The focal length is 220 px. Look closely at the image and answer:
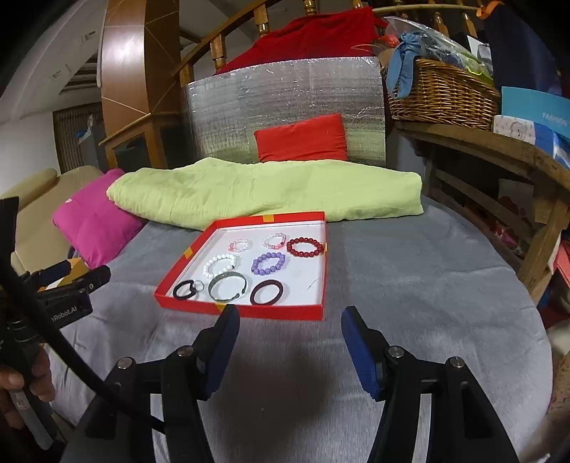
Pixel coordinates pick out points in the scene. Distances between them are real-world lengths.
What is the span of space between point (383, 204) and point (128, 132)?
1168 mm

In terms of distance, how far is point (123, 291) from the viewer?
1.168 feet

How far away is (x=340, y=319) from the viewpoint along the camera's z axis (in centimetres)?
26.2

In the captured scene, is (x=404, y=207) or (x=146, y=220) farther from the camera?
(x=146, y=220)

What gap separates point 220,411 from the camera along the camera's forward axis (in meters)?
0.173

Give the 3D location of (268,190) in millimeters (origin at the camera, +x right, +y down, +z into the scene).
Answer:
(-49, -147, 515)

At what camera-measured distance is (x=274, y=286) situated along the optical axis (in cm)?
32.1

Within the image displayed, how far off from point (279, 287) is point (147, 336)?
21.9 centimetres

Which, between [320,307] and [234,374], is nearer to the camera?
[234,374]

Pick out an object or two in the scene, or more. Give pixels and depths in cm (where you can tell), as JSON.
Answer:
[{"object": "red tray", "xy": [246, 312], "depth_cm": 27.3}, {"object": "wicker basket", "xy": [442, 96], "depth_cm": 39.5}, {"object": "silver bangle", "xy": [228, 287]}, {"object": "black hair tie", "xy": [184, 289]}, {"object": "maroon ring", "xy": [266, 292]}]

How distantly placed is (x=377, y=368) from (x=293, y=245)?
34.4 cm

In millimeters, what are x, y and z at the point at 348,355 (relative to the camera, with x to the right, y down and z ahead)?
(66, 115, 217)

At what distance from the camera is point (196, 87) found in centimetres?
80.7

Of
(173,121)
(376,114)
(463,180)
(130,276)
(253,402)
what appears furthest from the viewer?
(173,121)

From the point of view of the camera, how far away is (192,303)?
0.282 m

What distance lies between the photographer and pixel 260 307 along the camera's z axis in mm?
262

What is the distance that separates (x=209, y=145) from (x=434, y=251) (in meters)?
1.107

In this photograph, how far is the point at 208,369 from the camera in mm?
70
